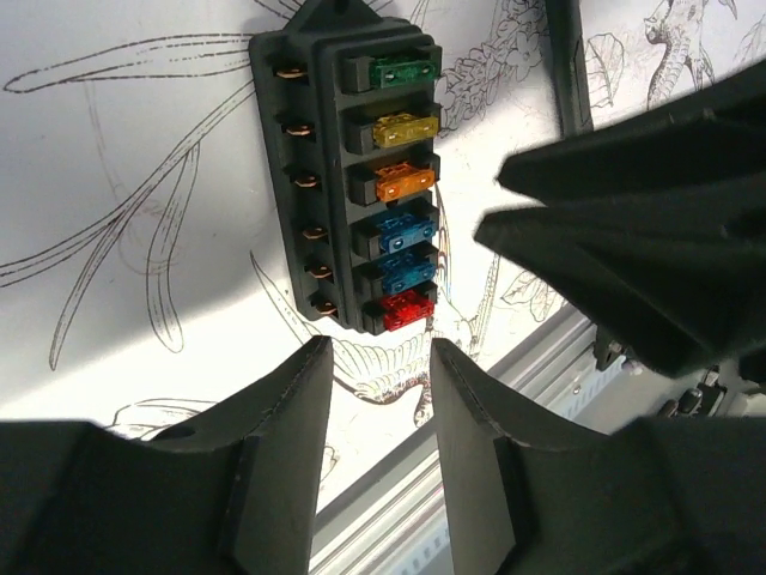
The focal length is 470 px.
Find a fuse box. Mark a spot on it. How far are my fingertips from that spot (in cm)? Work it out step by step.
Where the fingertips would meet: pixel (363, 345), depth ~ 15.0 cm
Fuse box: pixel (344, 78), depth ~ 11.7 cm
Forward = object depth - fingertip depth = 11.7 - 15.0 = -3.3 cm
Right of the fingertips ~ -0.4 cm
Down from the fingertips ~ -7.1 cm
Total distance = sqrt(forward**2 + right**2 + down**2) = sqrt((-3.3)**2 + (-0.4)**2 + (-7.1)**2) = 7.8 cm
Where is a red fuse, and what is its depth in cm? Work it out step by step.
Position in the image: (408, 306)
Edges: (384, 315), (429, 300)
Size in pixels = sqrt((429 - 384)**2 + (315 - 300)**2) = 47 px
Physical size ~ 1.7 cm
Distance from the camera = focal length * physical size / size in pixels = 470 * 1.7 / 47 = 17.0 cm
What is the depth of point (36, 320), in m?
0.122
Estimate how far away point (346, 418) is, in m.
0.225
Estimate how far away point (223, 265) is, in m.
0.149
